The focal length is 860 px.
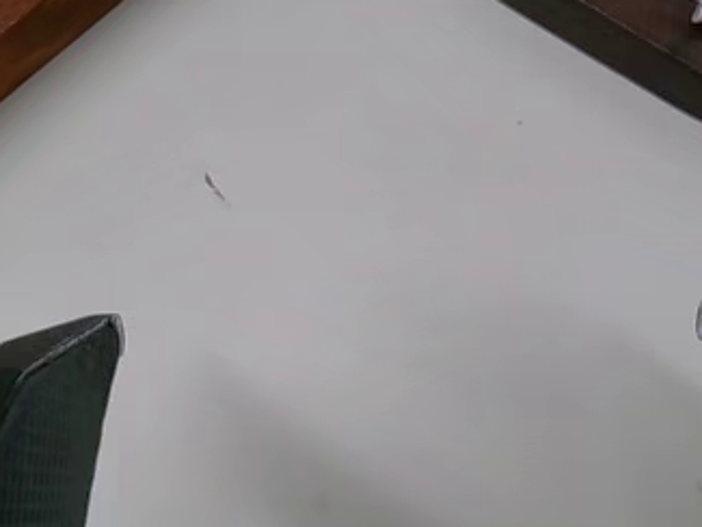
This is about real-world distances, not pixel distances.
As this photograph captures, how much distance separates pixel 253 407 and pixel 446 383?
0.033 m

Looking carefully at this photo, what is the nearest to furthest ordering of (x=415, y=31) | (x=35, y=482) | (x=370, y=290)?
1. (x=35, y=482)
2. (x=370, y=290)
3. (x=415, y=31)

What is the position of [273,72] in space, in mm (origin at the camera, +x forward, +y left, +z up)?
(170, 16, 38)

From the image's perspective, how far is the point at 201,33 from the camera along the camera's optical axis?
0.566 ft

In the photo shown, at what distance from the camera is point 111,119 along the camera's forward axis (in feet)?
0.540

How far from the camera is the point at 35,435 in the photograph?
0.247ft

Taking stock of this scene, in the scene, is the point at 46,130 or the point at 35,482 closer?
the point at 35,482

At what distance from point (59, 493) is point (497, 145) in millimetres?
114

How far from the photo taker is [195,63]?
0.170 metres

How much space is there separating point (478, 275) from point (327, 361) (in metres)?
0.032

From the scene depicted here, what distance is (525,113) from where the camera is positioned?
0.566ft

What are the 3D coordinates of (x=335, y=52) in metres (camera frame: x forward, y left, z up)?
(0.173, 0.003, 0.043)

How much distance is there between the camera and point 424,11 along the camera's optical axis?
0.178 metres

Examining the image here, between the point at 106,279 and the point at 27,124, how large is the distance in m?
0.037

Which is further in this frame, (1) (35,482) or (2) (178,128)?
(2) (178,128)

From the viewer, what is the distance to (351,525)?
137 millimetres

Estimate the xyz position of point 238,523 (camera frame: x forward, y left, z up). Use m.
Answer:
(0.135, 0.018, -0.041)

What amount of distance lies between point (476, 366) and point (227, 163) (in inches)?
2.37

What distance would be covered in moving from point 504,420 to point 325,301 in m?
0.037

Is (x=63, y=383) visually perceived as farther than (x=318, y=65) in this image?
No

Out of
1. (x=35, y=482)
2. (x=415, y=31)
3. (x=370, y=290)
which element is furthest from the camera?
(x=415, y=31)

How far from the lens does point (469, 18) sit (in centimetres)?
17.9

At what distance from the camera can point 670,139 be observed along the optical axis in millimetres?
173
